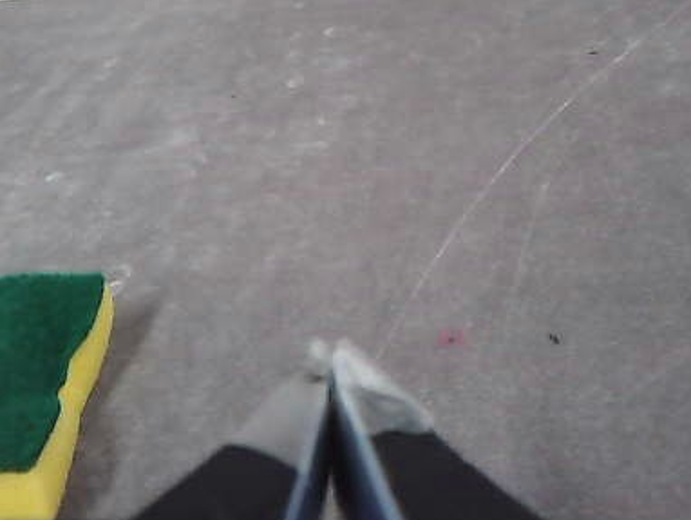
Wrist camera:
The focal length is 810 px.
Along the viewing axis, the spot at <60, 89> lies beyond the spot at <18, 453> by 0.312 metres.
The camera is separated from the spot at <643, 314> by 0.306 metres.
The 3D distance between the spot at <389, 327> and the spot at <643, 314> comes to 0.094 metres.
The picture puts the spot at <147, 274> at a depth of 0.374 metres.
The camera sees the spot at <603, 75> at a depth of 0.461 metres.
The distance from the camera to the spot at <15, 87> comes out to 0.587 metres.
